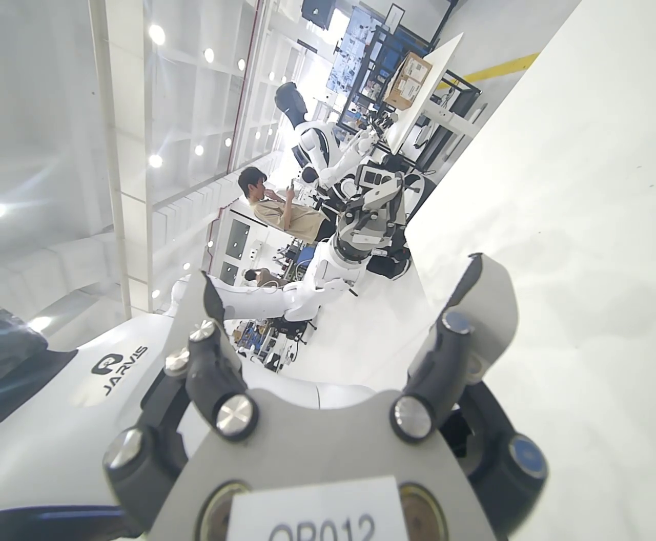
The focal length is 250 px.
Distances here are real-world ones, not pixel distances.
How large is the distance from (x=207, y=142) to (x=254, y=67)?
1894mm

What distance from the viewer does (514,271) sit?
0.976 ft

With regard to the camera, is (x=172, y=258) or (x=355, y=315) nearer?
(x=355, y=315)

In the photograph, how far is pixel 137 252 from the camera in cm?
385.3

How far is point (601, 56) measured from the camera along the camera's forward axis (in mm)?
308

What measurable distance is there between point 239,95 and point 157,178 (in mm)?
2627

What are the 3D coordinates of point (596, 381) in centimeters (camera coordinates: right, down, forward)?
(21.5, 10.0, 18.7)

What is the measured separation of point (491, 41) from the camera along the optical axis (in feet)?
7.02

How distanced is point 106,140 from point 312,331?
13.839ft

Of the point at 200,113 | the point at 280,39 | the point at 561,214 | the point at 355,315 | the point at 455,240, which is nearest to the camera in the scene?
the point at 561,214

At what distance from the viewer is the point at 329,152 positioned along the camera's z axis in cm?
160.1

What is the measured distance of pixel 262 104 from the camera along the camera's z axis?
5.42m

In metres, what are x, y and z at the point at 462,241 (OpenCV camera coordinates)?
(0.235, -0.031, 0.416)

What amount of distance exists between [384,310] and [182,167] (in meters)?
4.61

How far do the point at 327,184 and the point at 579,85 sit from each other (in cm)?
133.5

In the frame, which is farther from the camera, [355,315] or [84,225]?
[84,225]

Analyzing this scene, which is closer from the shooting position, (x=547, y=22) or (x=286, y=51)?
(x=547, y=22)

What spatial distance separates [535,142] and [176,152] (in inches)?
201.98

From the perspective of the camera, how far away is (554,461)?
18.9 centimetres

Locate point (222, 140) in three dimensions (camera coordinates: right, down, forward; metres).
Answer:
(-2.436, -2.636, 5.098)

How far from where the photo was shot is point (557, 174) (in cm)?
29.9

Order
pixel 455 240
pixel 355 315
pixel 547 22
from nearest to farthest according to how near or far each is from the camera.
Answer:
pixel 455 240 → pixel 547 22 → pixel 355 315

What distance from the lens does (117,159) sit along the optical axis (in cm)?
295.3
